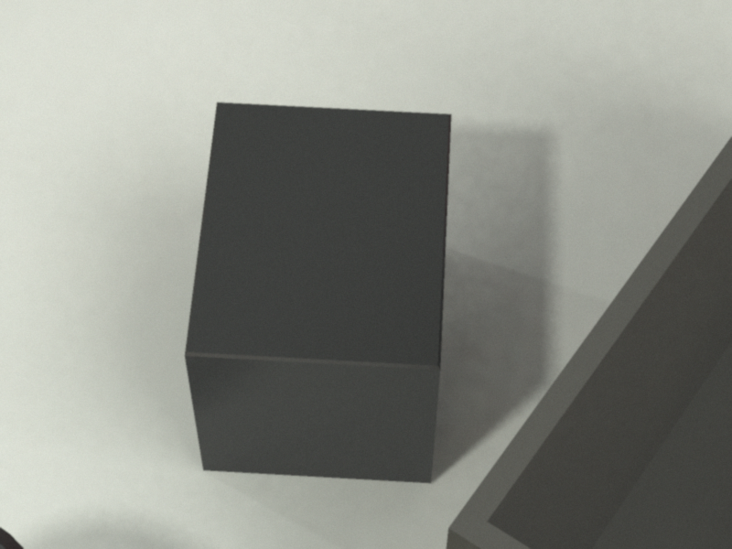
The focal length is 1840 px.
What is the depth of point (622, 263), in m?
0.626
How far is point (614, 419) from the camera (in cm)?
47.3
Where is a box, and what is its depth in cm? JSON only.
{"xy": [320, 292], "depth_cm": 53.0}
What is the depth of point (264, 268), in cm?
53.4
